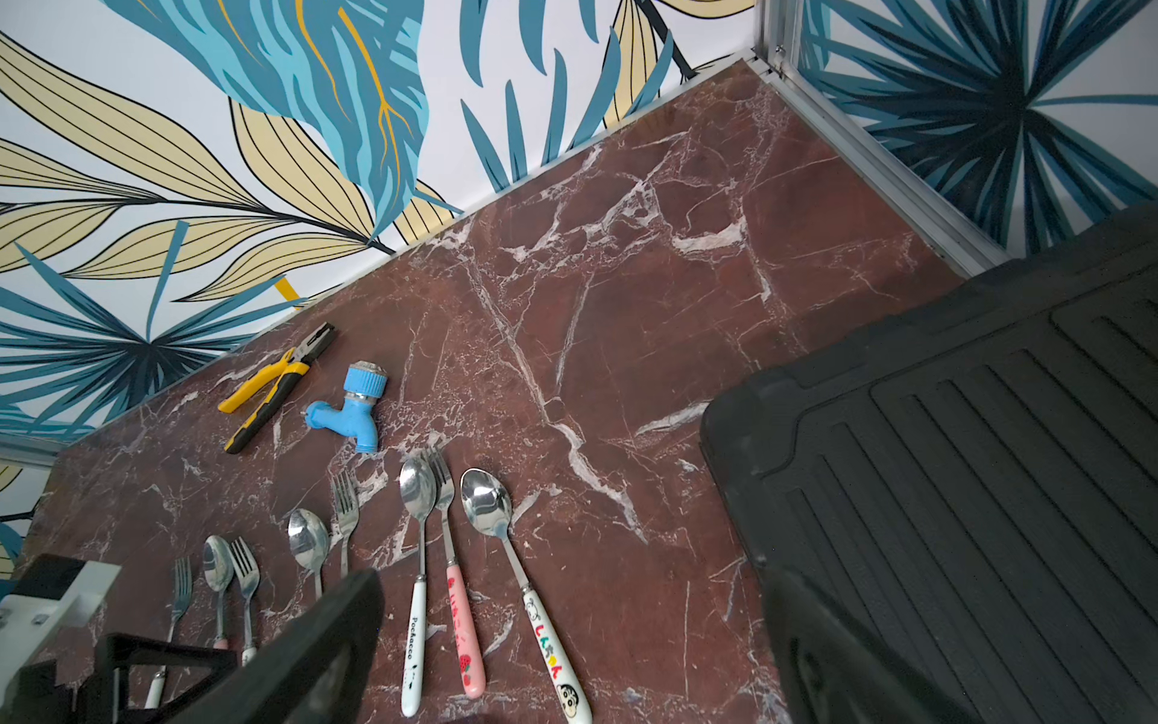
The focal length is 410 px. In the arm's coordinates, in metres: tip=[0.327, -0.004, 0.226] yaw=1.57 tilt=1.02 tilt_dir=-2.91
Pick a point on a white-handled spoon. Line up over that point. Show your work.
White-handled spoon: pixel (412, 638)
Where the gripper would land: (685, 598)
Gap right in the picture ≈ -0.205 m
Gap up in the picture ≈ -0.026 m
Picture right, in the arm's axes = (cos(yaw), sin(yaw)) = (cos(1.57), sin(1.57)) = (0.001, 1.000)
Picture up, in the arm's axes = (-sin(yaw), cos(yaw)) = (-1.000, 0.001)
Move = gap right × picture right + gap up × picture up = -0.205 × (0.001, 1.000) + (-0.026) × (-1.000, 0.001) = (0.026, -0.205) m
Target = tip + move = (0.327, -0.004) + (0.026, -0.205) = (0.353, -0.209) m
Length of the move = √(0.026² + (-0.205)²) = 0.207 m
Already lined up (within 0.02 m)? 0.207 ≥ 0.02, so no
